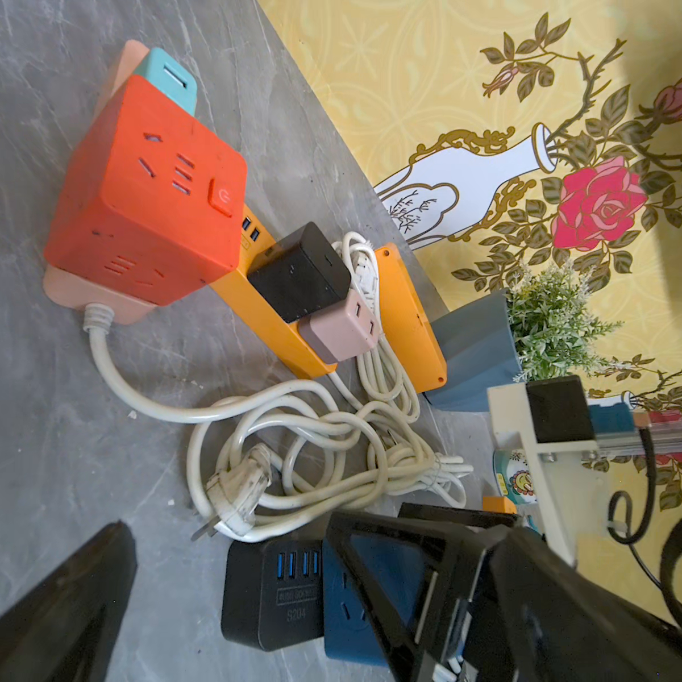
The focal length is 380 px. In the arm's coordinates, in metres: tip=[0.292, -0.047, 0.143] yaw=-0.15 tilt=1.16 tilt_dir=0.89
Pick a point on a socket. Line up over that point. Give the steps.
Socket: pixel (273, 595)
Spot straight below the gripper: (85, 536)
Error right in the picture ≈ 0.090 m
Error up in the picture ≈ -0.028 m
Picture right, in the arm's axes = (cos(yaw), sin(yaw)) = (cos(-0.15), sin(-0.15)) = (0.989, -0.149)
Picture up, in the arm's axes = (-sin(yaw), cos(yaw)) = (0.149, 0.989)
Move = error right × picture right + error up × picture up = 0.090 × (0.989, -0.149) + (-0.028) × (0.149, 0.989) = (0.085, -0.041) m
Goal = tip + move = (0.292, -0.047) + (0.085, -0.041) = (0.377, -0.088) m
Length of the move = √(0.085² + (-0.041)²) = 0.094 m
Lined up to begin with (within 0.02 m)? 0.094 ≥ 0.02, so no
